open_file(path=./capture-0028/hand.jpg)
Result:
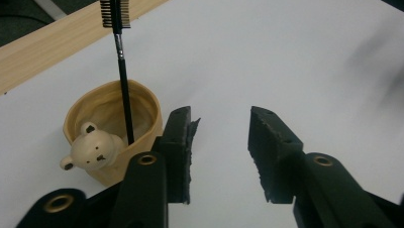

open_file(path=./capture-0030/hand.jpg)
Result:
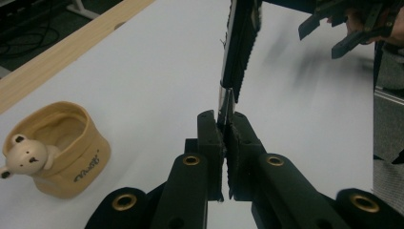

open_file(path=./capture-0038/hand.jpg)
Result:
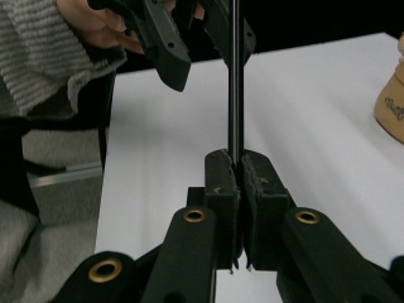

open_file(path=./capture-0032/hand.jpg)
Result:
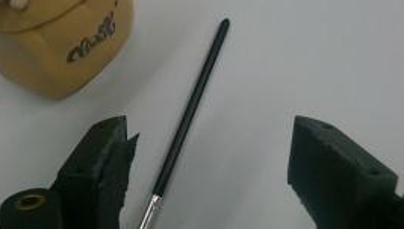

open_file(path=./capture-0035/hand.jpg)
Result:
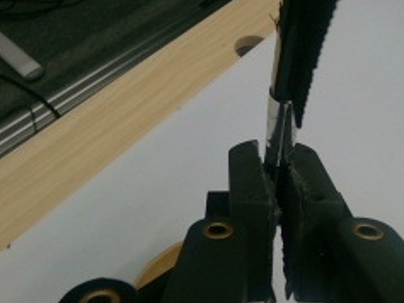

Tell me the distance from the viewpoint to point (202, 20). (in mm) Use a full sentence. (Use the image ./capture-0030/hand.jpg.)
Seen from the camera, point (202, 20) lies at a depth of 469 mm.

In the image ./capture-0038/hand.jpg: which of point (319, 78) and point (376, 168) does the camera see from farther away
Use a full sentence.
When point (319, 78) and point (376, 168) are compared by camera distance, the farther is point (319, 78).

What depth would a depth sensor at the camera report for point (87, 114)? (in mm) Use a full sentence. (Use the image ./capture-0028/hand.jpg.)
Point (87, 114) appears at a camera distance of 195 mm.

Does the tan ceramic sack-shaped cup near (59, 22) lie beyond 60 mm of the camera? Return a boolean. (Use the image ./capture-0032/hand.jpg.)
true

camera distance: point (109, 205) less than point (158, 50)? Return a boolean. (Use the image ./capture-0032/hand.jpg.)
true

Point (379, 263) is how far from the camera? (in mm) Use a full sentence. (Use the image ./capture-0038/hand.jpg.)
The distance between the lens and point (379, 263) is 198 mm.

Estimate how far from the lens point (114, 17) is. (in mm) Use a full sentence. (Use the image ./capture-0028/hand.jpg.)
From the lens, point (114, 17) is about 170 mm away.

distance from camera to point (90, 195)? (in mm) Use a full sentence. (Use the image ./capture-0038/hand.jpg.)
Measured from the camera, point (90, 195) is 1154 mm away.

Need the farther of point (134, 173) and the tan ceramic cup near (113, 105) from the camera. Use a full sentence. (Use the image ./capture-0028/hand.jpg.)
Looking at point (134, 173) and the tan ceramic cup near (113, 105), the one further back is the tan ceramic cup near (113, 105).

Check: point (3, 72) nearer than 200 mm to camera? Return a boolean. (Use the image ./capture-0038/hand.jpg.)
false

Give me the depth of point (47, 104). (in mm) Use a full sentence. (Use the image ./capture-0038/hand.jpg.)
Relative to the camera, point (47, 104) sits at a depth of 300 mm.

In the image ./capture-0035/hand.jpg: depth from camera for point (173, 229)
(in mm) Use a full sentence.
Along the camera's viewing axis, point (173, 229) is 326 mm out.

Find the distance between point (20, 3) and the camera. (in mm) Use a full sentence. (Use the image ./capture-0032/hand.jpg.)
Along the camera's viewing axis, point (20, 3) is 118 mm out.

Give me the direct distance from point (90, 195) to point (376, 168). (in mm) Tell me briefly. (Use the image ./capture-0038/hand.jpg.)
Straight-line distance, point (90, 195) to point (376, 168): 1107 mm.

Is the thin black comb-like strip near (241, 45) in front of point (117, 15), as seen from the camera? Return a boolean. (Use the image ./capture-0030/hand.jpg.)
true

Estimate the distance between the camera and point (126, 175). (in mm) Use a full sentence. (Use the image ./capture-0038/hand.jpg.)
The depth of point (126, 175) is 293 mm.

